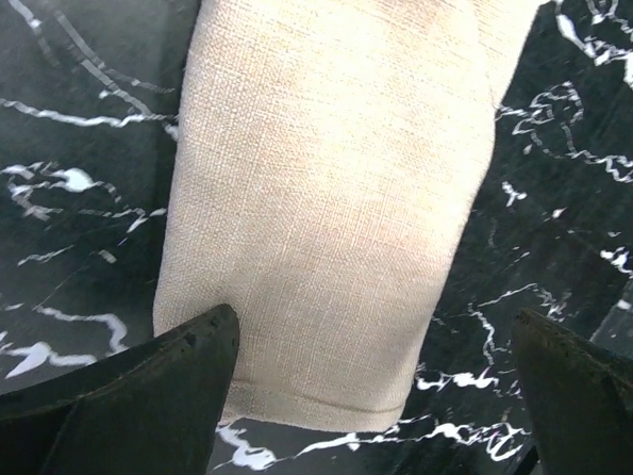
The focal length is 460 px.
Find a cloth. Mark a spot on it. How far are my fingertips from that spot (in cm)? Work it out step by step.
Where the fingertips would meet: at (372, 313), depth ≈ 14.9 cm
Cloth: at (343, 94), depth ≈ 12.6 cm
Ahead = object depth − fingertip depth = 12.6 − 14.9 = -2.3 cm
Right of the fingertips ≈ -0.8 cm
Down from the fingertips ≈ -6.3 cm
Distance = √(ahead² + right² + down²) = √((-2.3)² + (-0.8)² + (-6.3)²) = 6.8 cm
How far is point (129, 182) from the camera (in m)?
0.131
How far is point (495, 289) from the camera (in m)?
0.226
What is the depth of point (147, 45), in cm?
12.0
